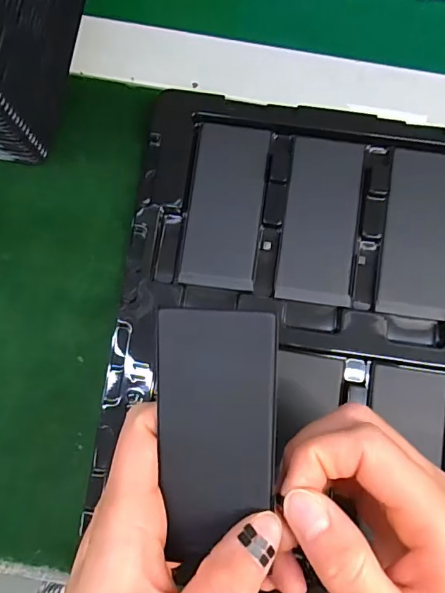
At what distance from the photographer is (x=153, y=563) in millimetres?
160

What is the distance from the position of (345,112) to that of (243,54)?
0.079 m

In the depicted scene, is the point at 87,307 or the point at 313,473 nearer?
the point at 313,473

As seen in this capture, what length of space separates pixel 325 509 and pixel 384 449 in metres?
0.030

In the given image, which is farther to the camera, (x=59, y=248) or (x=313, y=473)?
(x=59, y=248)

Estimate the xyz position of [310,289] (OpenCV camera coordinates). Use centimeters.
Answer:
(5.1, -0.4, 27.1)

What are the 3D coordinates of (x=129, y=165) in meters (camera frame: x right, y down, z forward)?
(-0.057, -0.081, 0.288)

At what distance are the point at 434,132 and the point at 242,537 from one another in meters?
0.248

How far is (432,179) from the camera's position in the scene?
0.276 metres

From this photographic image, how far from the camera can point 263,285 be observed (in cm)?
27.2

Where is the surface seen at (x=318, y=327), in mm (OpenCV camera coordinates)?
(55, 18, 267)

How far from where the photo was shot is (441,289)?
0.268 m

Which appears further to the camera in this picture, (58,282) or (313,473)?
(58,282)

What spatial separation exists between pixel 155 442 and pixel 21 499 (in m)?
0.141

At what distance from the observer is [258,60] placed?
0.300 m

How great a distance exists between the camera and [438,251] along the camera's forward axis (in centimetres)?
27.2

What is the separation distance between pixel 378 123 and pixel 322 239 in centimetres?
7.8

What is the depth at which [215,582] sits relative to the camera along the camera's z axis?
0.497 feet

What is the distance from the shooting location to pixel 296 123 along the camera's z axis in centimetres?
27.9

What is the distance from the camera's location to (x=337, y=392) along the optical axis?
263 mm

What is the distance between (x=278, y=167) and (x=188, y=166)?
0.177 ft

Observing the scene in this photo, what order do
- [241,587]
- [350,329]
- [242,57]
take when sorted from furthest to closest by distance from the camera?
[242,57]
[350,329]
[241,587]

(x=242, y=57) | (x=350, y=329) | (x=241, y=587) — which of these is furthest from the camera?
(x=242, y=57)
